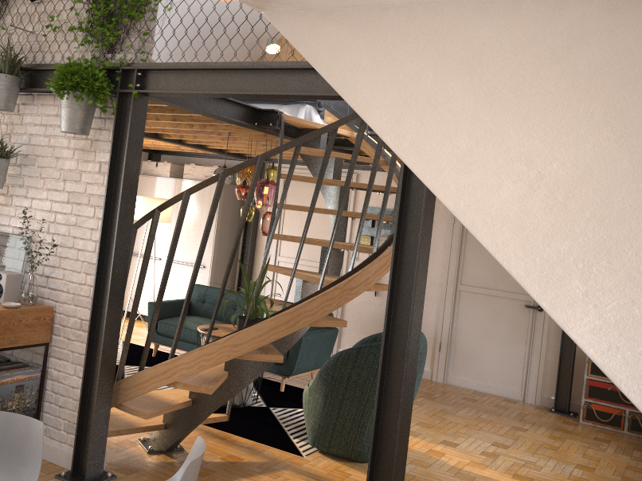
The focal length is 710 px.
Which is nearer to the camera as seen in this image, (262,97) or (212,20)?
(262,97)

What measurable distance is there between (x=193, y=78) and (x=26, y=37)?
157cm

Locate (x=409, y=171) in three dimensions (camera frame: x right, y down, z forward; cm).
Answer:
(42, -33, 337)

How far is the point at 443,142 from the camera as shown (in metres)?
1.37

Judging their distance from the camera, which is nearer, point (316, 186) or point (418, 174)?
point (418, 174)

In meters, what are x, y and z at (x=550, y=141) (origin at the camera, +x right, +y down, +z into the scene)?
(0.41, -0.18, 1.27)

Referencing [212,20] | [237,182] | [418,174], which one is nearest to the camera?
[418,174]

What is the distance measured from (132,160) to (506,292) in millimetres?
4954

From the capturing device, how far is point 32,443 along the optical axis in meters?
2.64

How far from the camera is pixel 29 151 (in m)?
4.73

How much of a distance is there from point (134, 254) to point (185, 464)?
731 centimetres

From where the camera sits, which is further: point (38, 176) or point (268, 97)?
point (38, 176)

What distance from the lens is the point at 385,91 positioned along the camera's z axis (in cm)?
143

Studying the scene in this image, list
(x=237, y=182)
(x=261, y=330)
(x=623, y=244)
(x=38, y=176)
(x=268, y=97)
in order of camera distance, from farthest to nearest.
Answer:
(x=237, y=182), (x=38, y=176), (x=261, y=330), (x=268, y=97), (x=623, y=244)

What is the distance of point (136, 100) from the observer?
4.18 m

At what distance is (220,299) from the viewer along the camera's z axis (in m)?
4.25

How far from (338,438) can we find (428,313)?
3.40 meters

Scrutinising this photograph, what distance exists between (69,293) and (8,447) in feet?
6.31

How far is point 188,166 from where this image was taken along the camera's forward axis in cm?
941

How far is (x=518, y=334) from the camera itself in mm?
7822

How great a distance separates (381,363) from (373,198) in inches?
214

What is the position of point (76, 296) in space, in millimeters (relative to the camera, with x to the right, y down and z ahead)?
(-1556, 356, 4470)

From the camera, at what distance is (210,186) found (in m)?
9.17
